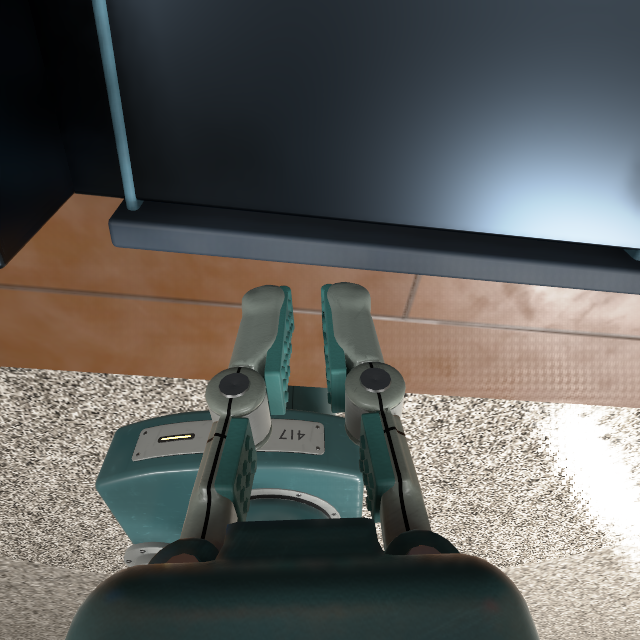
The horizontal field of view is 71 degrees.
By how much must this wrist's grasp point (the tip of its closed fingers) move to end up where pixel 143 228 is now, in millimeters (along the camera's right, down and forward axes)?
(-55, -33, 28)

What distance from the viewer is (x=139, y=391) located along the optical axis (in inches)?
63.89

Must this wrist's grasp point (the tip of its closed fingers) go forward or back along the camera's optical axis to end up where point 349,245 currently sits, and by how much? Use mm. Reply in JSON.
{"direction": "forward", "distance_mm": 34}

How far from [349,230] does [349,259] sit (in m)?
0.011

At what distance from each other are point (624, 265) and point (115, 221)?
0.597 ft

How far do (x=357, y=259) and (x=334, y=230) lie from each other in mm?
13

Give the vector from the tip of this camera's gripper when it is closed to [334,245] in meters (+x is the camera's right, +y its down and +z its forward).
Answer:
(0.008, -0.029, 0.034)

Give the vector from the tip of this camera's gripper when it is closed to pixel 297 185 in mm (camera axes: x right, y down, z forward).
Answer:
(-4, -48, 29)

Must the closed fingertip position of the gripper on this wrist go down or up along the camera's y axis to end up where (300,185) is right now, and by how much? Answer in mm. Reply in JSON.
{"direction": "up", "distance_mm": 48}

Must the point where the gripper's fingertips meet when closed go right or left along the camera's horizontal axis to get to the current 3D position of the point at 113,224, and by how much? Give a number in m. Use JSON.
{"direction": "left", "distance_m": 0.065}

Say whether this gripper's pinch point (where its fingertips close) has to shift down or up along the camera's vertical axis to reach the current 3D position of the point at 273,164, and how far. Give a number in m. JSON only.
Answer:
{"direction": "up", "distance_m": 0.053}

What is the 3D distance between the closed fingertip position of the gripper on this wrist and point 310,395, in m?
0.509

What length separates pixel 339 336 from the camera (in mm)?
106

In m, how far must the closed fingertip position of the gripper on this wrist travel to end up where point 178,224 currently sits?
0.063

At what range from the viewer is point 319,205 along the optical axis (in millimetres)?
154

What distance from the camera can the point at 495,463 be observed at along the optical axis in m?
1.979

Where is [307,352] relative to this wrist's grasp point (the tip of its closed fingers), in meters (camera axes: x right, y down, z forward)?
(-0.006, 0.022, 0.224)

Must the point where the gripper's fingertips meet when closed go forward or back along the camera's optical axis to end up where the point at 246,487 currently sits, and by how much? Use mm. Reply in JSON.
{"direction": "back", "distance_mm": 32}

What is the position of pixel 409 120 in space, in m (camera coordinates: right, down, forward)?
(0.027, -0.061, 0.136)

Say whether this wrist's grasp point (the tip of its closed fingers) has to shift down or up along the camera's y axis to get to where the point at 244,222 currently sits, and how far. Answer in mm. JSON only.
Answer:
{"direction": "up", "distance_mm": 37}
